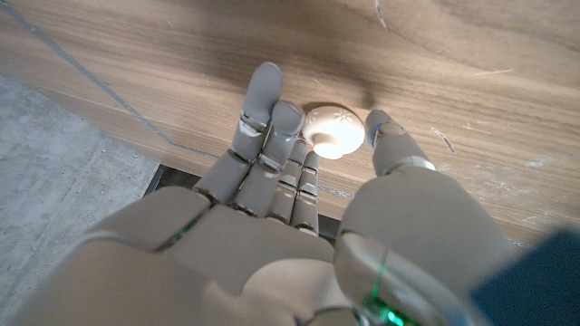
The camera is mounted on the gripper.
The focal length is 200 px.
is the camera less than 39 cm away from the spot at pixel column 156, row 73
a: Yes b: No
a
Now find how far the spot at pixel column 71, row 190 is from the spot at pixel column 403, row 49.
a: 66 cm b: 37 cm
a
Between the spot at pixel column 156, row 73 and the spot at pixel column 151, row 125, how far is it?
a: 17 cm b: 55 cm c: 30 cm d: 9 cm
a
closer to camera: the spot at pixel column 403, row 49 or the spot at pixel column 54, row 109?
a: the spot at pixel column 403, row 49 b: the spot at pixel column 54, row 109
a
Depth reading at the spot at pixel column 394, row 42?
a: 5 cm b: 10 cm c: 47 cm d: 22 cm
b
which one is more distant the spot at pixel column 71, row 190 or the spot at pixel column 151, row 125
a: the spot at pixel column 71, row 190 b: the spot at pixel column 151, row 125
a
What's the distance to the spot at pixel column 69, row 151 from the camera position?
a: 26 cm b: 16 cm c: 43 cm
c
